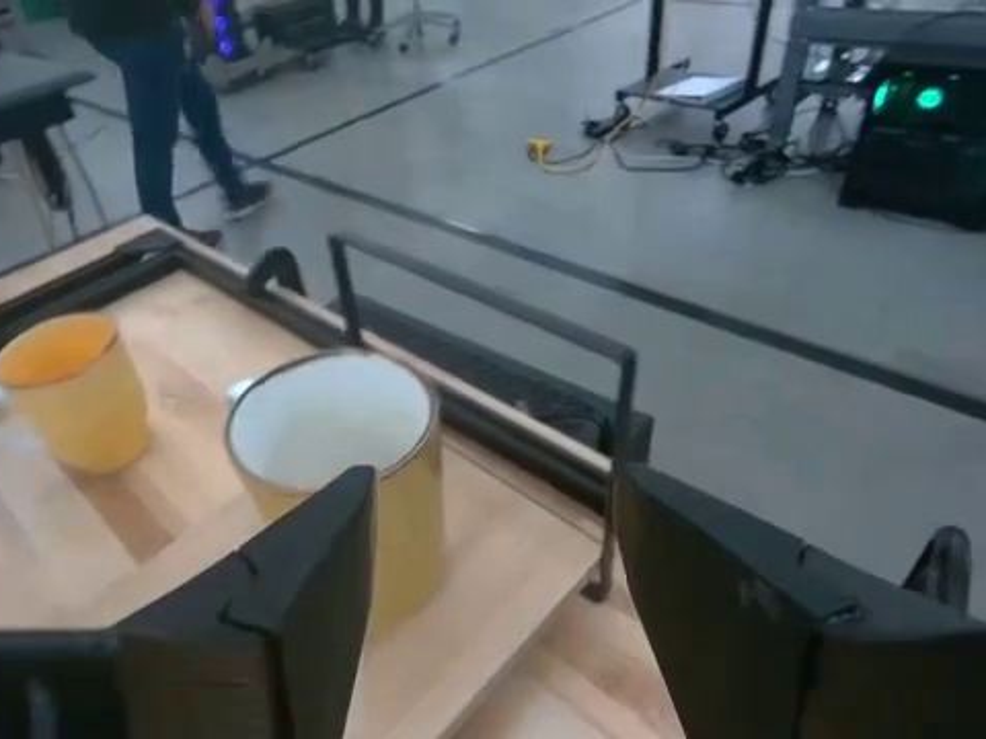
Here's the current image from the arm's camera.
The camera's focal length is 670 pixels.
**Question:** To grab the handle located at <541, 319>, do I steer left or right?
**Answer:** Easy: right.

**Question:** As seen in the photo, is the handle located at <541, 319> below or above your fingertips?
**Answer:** The handle located at <541, 319> appears above the fingertips in the photo.

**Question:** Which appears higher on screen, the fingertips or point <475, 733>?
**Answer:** The fingertips are higher in the picture.

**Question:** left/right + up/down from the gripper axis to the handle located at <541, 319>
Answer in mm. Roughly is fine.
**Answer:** It's 38 mm to the right and 27 mm down.

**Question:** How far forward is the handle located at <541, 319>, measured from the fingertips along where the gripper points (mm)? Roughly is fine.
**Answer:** Looks like 194 mm.

